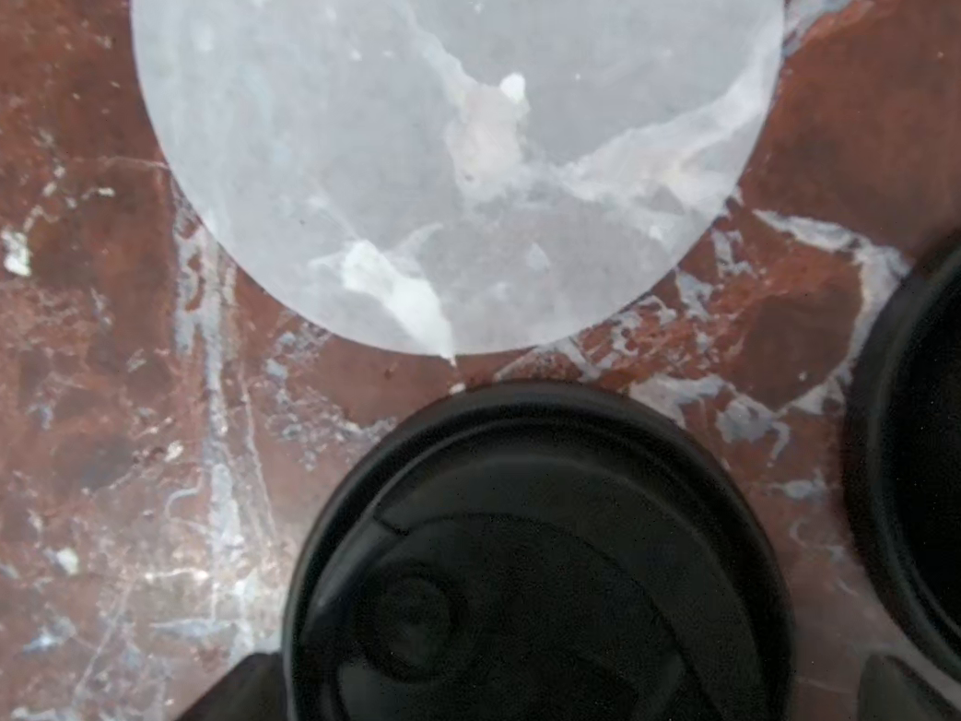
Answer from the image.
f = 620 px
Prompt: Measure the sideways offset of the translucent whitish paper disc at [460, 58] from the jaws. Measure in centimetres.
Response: Left: 2.1 cm

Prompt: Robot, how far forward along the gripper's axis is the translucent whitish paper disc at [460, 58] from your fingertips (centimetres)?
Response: Around 6.2 cm

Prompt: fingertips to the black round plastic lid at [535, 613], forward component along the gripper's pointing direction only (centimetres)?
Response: Around 0.7 cm

